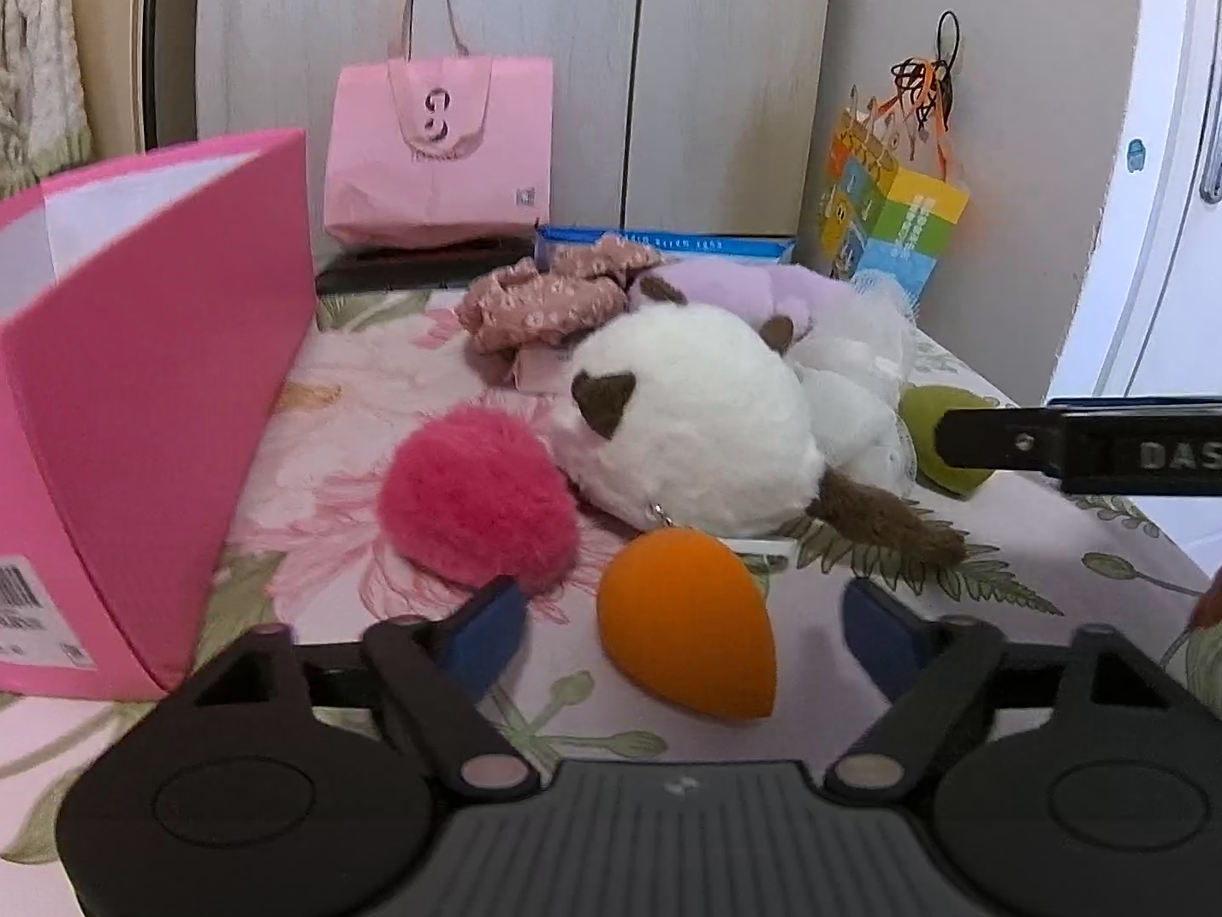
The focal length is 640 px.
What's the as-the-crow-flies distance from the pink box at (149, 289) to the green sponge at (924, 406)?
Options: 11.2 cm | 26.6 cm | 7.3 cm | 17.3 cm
26.6 cm
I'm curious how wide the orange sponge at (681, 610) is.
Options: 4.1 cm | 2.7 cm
4.1 cm
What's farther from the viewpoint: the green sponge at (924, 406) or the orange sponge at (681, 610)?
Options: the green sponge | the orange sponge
the green sponge
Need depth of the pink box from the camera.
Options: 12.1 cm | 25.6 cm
12.1 cm
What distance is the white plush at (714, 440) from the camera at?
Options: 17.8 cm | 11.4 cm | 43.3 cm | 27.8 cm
17.8 cm
